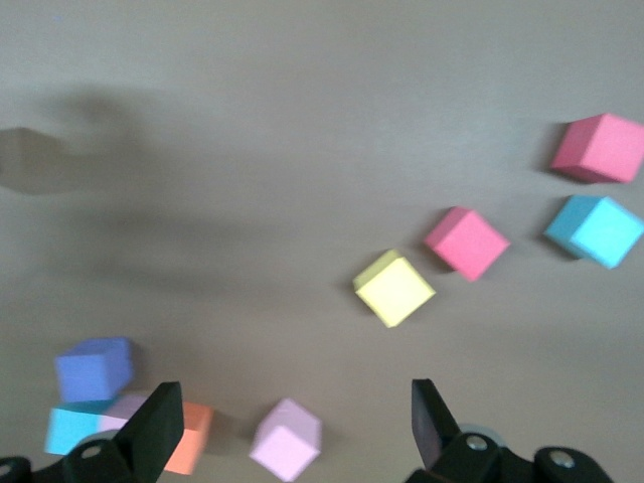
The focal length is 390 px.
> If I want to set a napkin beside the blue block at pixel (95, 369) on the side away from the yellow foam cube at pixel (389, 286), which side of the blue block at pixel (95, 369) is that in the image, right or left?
left
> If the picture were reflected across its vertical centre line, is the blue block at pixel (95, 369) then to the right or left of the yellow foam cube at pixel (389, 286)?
right
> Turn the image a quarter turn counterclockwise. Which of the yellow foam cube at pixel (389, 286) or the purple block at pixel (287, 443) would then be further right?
the purple block
